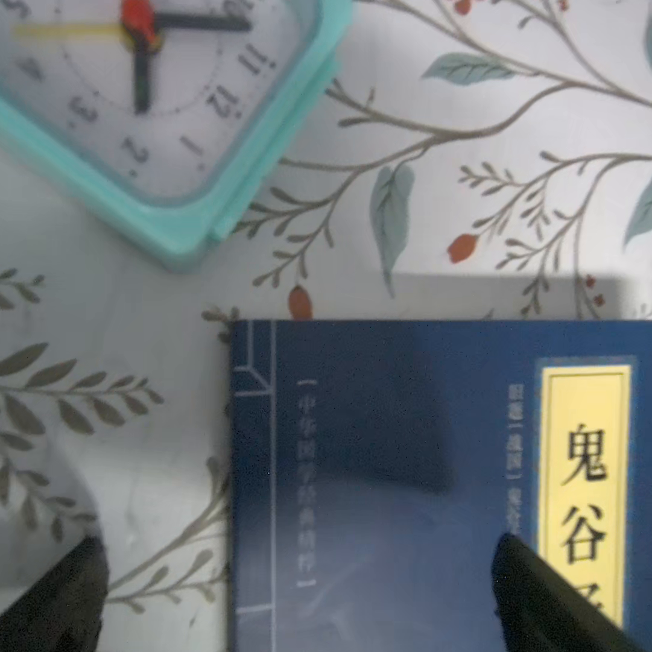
Would you say the book at pixel (420, 438) is less than 70 mm from the gripper's fingertips?

yes

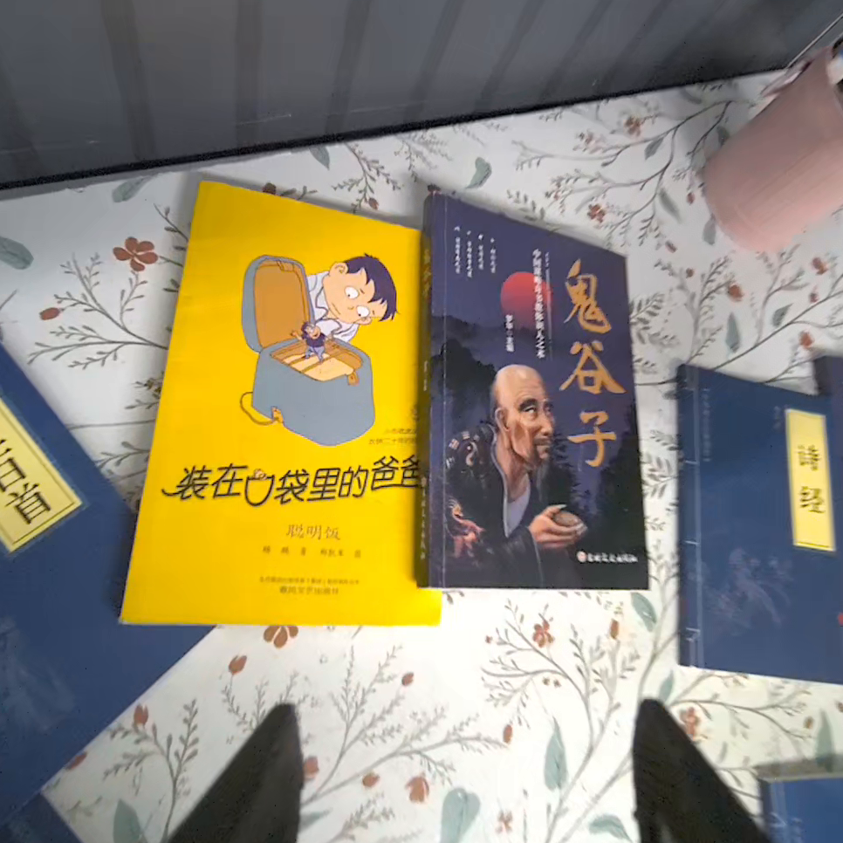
Would you say the yellow book at pixel (279, 524) is less than 500 mm from the gripper's fingertips?

yes

